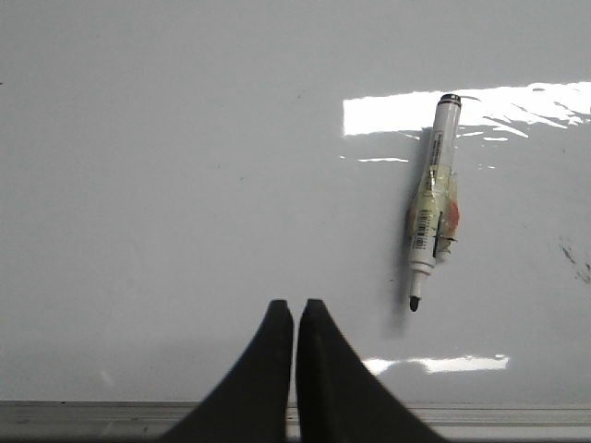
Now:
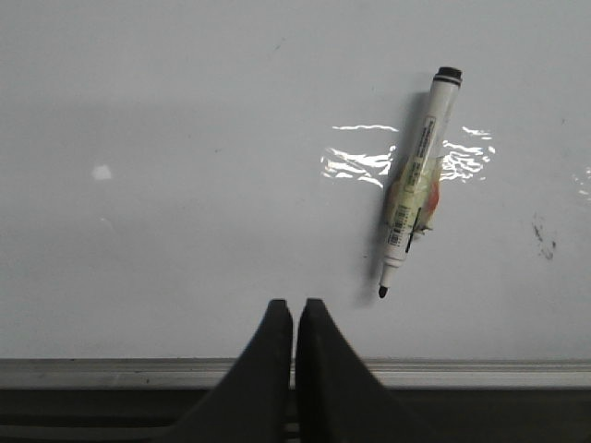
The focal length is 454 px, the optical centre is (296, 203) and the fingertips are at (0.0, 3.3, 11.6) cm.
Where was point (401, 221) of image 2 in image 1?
[424, 224]
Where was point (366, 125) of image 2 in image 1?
[381, 157]
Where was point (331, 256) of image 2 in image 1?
[355, 279]
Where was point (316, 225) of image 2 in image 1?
[338, 247]
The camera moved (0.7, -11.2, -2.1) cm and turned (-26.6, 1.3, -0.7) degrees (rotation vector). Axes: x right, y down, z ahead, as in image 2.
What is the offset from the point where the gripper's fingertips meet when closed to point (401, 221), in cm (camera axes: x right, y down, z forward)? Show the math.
Same point in image 1: (424, 224)
Lens distortion: small
Corrected for the turn = (424, 224) rotated by (26.6, -1.3, 0.7) degrees = (425, 4)
Shift in y = 4 - 221 = -217 px
Pixels from centre = 4 - 203 = -199 px
Depth = (focal length * move down - pixels from centre * move ahead) / shift = (454 * (-11.2) - (-199) * (-2.1)) / (-217) = (-5084.8 - 417.9) / (-217) = -5502.7 / (-217) = 25.4 cm
Right of the camera = (x - centre x) * depth / focal length = (401 - 296) * 25.4 / 454 = 5.9 cm
Down from the camera = (y - centre y) * depth / focal length = (221 - 203) * 25.4 / 454 = 1.0 cm
Offset = (right, down, depth) - fingertips = (5.9, 1.0, 25.4) - (0.0, 3.3, 11.6) = (5.9, -2.3, 13.8) cm
Between the fingers? no
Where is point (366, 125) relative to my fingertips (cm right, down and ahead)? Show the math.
Same point in image 1: (381, 157)
Lens distortion: small
Corrected for the turn = (381, 157) rotated by (26.6, -1.3, 0.7) degrees = (386, -83)
Shift in y = -83 - 125 = -208 px
Pixels from centre = -83 - 203 = -286 px
Depth = (focal length * move down - pixels from centre * move ahead) / shift = (454 * (-11.2) - (-286) * (-2.1)) / (-208) = (-5084.8 - 600.6) / (-208) = -5685.4 / (-208) = 27.3 cm
Right of the camera = (x - centre x) * depth / focal length = (366 - 296) * 27.3 / 454 = 4.2 cm
Down from the camera = (y - centre y) * depth / focal length = (125 - 203) * 27.3 / 454 = -4.7 cm
Offset = (right, down, depth) - fingertips = (4.2, -4.7, 27.3) - (0.0, 3.3, 11.6) = (4.2, -8.0, 15.7) cm
Between the fingers? no
